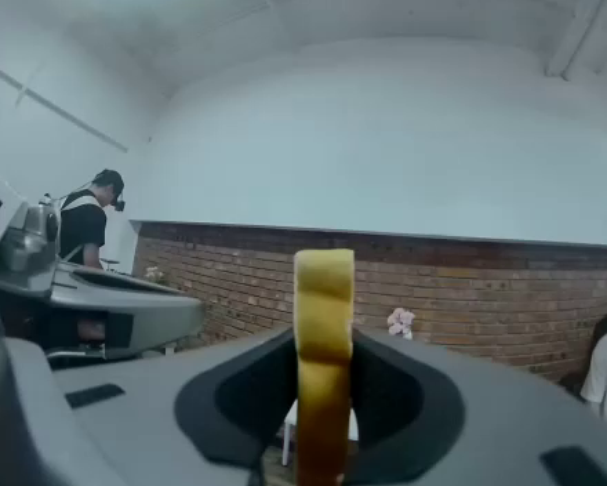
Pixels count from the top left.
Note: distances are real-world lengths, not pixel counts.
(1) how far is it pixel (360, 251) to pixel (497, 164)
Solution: Taking depth into account, pixel (360, 251) and pixel (497, 164) are 34.9 in apart.
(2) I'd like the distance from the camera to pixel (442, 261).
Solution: Looking through the camera, pixel (442, 261) is about 36.9 in away.
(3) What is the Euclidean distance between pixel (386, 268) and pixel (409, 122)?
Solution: The vector from pixel (386, 268) to pixel (409, 122) has a length of 32.8 in.
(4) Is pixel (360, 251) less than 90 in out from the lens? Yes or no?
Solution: Yes.
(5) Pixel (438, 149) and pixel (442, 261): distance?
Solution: As the crow flies, pixel (438, 149) to pixel (442, 261) is 23.5 in.
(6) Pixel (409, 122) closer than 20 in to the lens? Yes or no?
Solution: No.
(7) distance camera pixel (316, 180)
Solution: Pixel (316, 180) sits 43.5 in from the camera.
